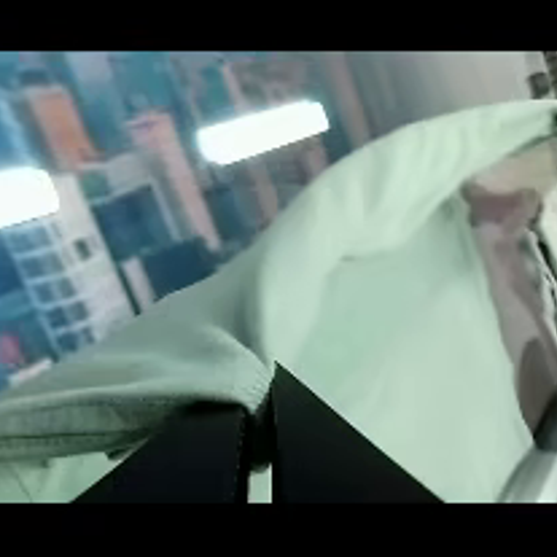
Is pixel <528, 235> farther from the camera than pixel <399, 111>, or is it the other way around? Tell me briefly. Between pixel <528, 235> and pixel <399, 111>, the greater distance from the camera belongs to pixel <528, 235>.
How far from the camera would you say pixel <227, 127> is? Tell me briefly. The camera is separated from pixel <227, 127> by 45.3 cm.
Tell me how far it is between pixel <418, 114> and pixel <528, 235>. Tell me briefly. The direct distance between pixel <418, 114> and pixel <528, 235> works out to 26.2 cm.
